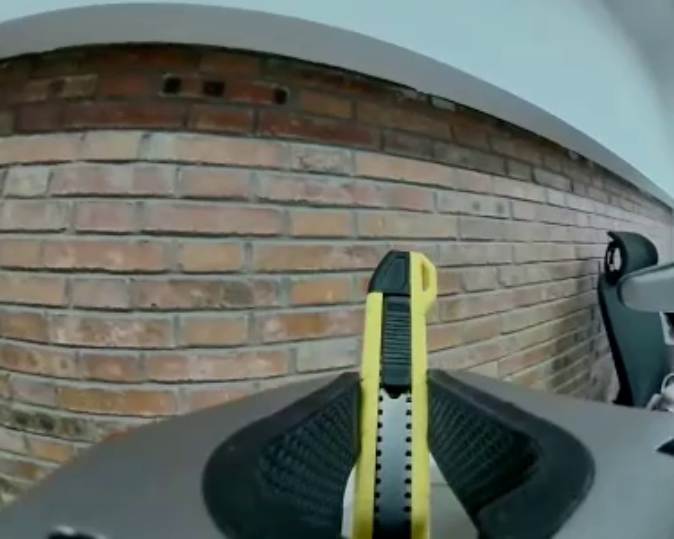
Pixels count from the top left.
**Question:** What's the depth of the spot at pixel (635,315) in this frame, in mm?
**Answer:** 554

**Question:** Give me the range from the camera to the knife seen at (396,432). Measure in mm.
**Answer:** 101

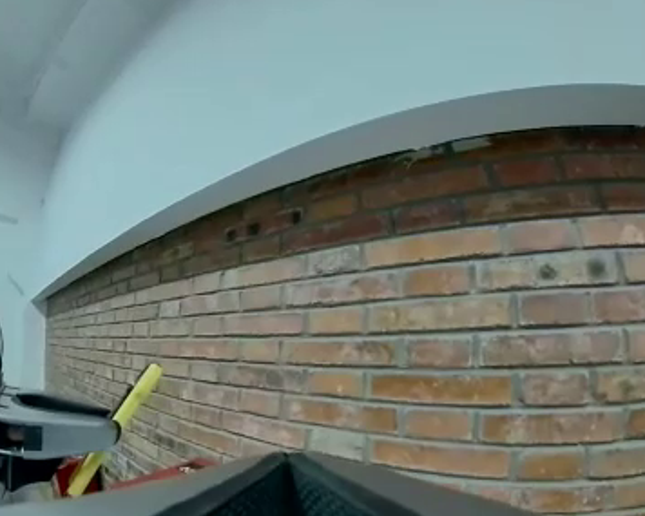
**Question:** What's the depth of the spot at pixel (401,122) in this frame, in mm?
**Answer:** 399

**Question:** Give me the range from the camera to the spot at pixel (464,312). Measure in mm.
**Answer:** 398

